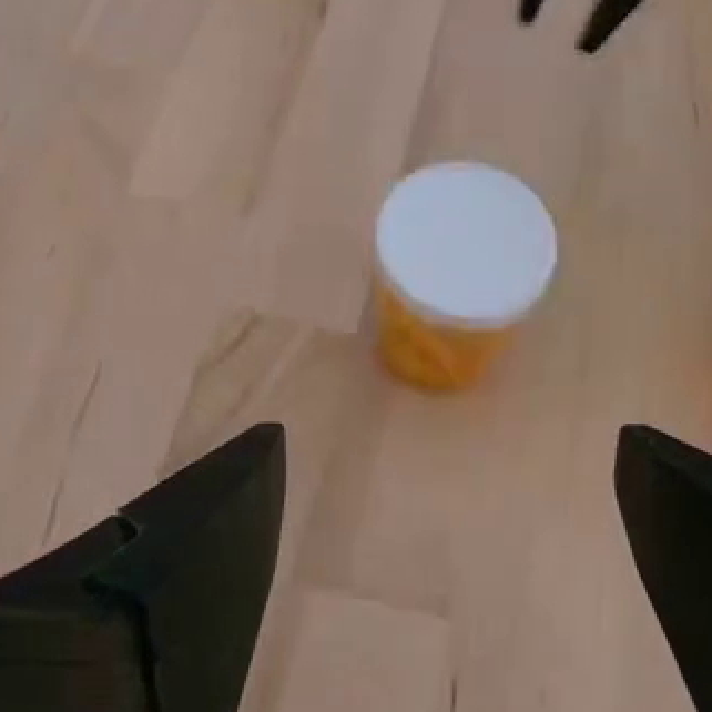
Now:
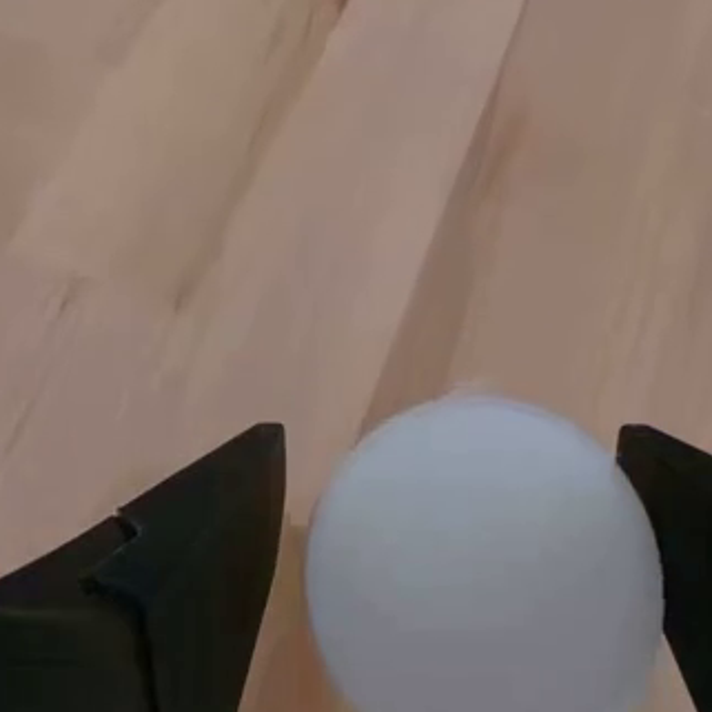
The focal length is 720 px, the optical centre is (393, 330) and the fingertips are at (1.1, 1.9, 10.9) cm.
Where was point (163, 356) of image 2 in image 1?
[241, 242]
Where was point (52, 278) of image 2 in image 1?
[158, 203]
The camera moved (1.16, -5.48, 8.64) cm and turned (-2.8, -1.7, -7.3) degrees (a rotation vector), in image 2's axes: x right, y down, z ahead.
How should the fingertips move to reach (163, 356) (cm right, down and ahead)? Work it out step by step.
Same point in image 1: (241, 242)
Lens distortion: small
Without the rotation = (241, 242) rotated by (2.8, 1.7, 7.3) degrees = (277, 189)
Disparity in y = 189 − 356 = -167 px
Pixels from centre = 189 − 330 = -141 px
Depth = (focal length × move down − pixels from centre × move ahead) ÷ disparity = (720 × (-5.48) − (-141) × 8.64) ÷ (-167) = (-3945.6 − (-1218.24)) ÷ (-167) = -2727.36 ÷ (-167) = 16.3 cm
Right of the camera = (x − centre x) × depth ÷ focal length = (163 − 393) × 16.3 ÷ 720 = -5.2 cm
Down from the camera = (y − centre y) × depth ÷ focal length = (356 − 330) × 16.3 ÷ 720 = 0.6 cm
From the fingertips = (right, down, depth) − fingertips = (-5.2, 0.6, 16.3) − (1.1, 1.9, 10.9) = (-6.3, -1.3, 5.4) cm
Between the fingers? no
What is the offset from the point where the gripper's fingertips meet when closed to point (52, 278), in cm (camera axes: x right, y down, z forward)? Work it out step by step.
Same point in image 1: (158, 203)
Lens distortion: small
Without the rotation = (158, 203) rotated by (2.8, 1.7, 7.3) degrees = (199, 140)
Disparity in x = 199 − 52 = 147 px
Pixels from centre = 199 − 393 = -194 px
Depth = (focal length × move right − pixels from centre × move ahead) ÷ disparity = (720 × 1.16 − (-194) × 8.64) ÷ 147 = (835.2 − (-1676.16)) ÷ 147 = 2511.36 ÷ 147 = 17.1 cm
Right of the camera = (x − centre x) × depth ÷ focal length = (52 − 393) × 17.1 ÷ 720 = -8.1 cm
Down from the camera = (y − centre y) × depth ÷ focal length = (278 − 330) × 17.1 ÷ 720 = -1.2 cm
From the fingertips = (right, down, depth) − fingertips = (-8.1, -1.2, 17.1) − (1.1, 1.9, 10.9) = (-9.2, -3.1, 6.2) cm
Between the fingers? no
